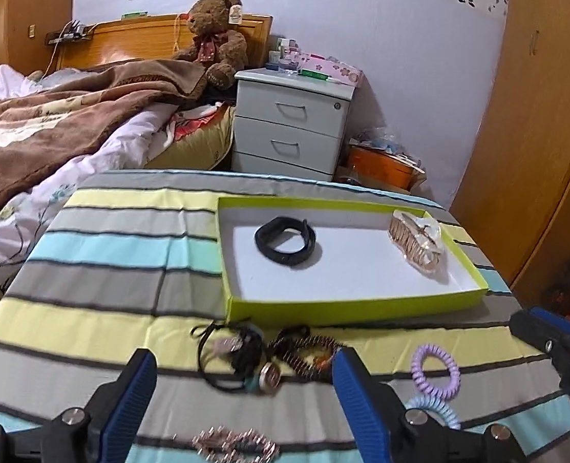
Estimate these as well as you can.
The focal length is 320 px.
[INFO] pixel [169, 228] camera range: 12.4in
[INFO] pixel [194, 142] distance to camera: 37.2in
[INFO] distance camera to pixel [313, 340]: 8.9in
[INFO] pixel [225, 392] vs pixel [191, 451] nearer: pixel [191, 451]
